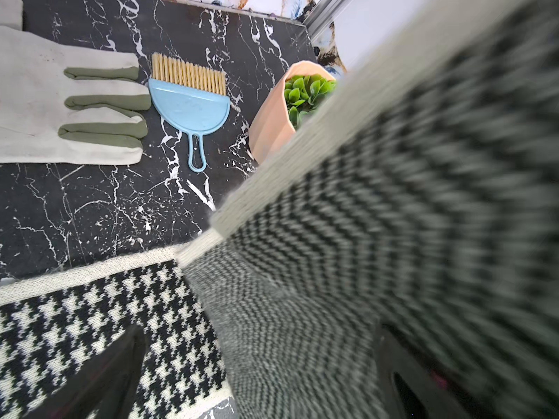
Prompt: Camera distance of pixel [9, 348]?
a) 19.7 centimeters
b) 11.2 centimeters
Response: a)

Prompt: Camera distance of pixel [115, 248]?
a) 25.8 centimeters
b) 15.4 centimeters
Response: a)

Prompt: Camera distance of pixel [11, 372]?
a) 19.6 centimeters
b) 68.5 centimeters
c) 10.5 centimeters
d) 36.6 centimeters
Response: a)

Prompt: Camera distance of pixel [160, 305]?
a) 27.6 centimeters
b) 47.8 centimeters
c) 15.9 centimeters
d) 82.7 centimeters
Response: a)

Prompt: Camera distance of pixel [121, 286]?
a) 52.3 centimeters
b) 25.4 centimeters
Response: b)

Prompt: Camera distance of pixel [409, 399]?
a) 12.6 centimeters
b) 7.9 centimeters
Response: b)

